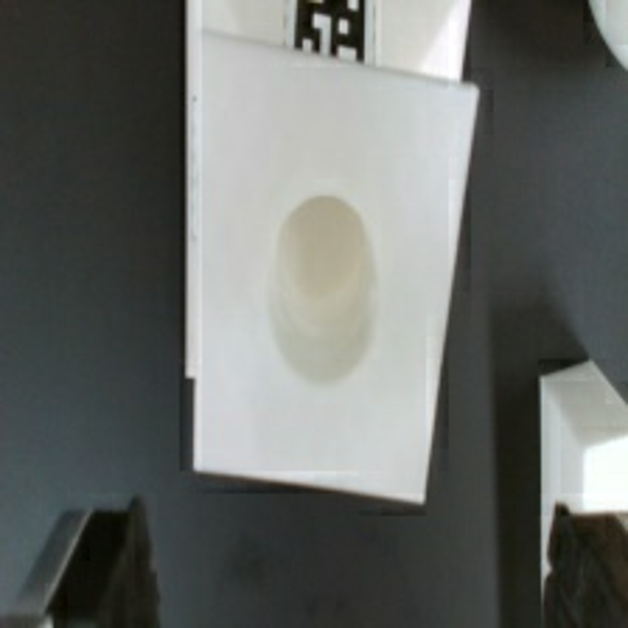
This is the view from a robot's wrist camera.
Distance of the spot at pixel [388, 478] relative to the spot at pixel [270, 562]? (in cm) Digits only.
9.8
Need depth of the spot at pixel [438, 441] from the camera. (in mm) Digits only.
178
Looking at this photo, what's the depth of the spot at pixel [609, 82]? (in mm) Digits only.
151
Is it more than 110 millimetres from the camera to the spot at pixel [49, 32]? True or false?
True
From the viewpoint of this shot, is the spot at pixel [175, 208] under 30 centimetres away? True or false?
True
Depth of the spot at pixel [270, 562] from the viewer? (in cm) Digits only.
18.7
